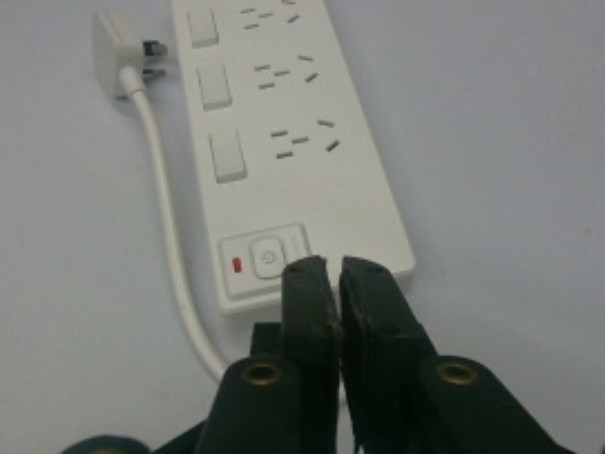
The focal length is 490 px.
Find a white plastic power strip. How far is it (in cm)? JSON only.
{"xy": [298, 202], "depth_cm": 21.7}
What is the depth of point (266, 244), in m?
0.208
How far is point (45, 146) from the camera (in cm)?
27.0
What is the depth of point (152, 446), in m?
0.202
